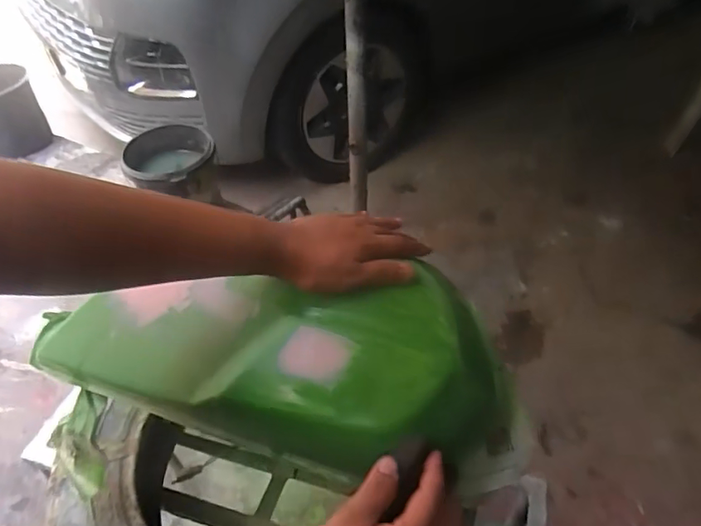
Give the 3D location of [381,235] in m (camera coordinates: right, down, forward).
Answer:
(0.031, -0.028, 0.523)

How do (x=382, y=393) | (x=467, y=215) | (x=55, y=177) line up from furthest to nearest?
1. (x=467, y=215)
2. (x=382, y=393)
3. (x=55, y=177)

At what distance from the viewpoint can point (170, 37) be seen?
1918mm

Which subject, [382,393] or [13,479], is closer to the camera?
[382,393]

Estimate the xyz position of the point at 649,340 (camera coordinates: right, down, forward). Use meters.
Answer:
(0.906, 0.235, 1.551)

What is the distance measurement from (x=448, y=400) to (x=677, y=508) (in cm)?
117.3

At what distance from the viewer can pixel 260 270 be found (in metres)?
0.469

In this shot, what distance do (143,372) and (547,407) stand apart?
124.0 centimetres

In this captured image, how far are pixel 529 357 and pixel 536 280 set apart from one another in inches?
10.28

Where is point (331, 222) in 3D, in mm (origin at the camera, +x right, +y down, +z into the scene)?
(-18, -40, 517)

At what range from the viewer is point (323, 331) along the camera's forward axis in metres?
0.476

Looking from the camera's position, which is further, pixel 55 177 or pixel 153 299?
pixel 153 299

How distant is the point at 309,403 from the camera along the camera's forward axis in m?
0.460

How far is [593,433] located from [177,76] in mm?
1713

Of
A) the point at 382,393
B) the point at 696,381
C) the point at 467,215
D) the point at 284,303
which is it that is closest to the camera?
the point at 382,393

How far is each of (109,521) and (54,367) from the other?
0.692 ft

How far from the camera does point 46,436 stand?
866 mm

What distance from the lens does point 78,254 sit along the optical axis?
38.4cm

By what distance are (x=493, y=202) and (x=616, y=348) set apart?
2.666 feet

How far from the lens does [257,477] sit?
1386 millimetres

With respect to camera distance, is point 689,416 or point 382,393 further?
point 689,416

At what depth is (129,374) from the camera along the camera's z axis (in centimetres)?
53.4

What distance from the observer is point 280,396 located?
1.538 ft
